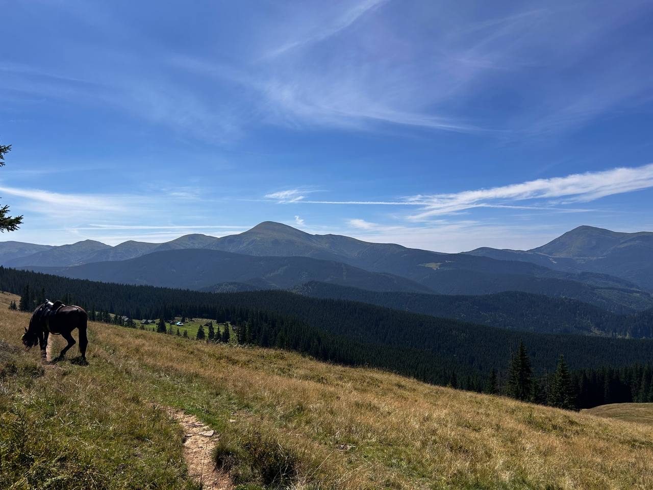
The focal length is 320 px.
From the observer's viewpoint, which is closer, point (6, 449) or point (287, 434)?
point (6, 449)

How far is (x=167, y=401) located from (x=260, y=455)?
19.6 ft

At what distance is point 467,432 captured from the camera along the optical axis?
1295 cm

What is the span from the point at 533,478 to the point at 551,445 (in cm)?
487

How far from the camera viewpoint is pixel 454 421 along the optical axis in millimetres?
14430

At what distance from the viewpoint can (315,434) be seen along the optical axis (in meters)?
10.3

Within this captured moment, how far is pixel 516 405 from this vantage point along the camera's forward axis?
75.6 ft

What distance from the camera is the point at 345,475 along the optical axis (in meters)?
6.75

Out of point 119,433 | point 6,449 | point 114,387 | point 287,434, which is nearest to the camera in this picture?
point 6,449

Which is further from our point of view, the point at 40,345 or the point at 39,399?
the point at 40,345

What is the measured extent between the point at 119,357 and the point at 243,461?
13985 mm

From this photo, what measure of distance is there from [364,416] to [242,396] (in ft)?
17.0

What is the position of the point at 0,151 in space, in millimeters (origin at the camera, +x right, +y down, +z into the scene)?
(-15441, -4438, 14953)

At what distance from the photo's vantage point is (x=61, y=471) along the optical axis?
4754mm

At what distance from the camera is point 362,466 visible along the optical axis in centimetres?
809

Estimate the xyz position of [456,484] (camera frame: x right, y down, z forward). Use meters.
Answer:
(3.43, 6.34, 8.34)

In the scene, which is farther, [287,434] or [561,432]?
[561,432]

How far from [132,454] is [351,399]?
11029 millimetres

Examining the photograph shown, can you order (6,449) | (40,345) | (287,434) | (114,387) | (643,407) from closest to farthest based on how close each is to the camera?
(6,449), (287,434), (114,387), (40,345), (643,407)

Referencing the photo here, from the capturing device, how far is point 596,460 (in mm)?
11555

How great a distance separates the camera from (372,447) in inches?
396

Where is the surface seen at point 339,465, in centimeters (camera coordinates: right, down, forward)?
(31, 527, 755)

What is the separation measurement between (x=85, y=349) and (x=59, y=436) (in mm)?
12201
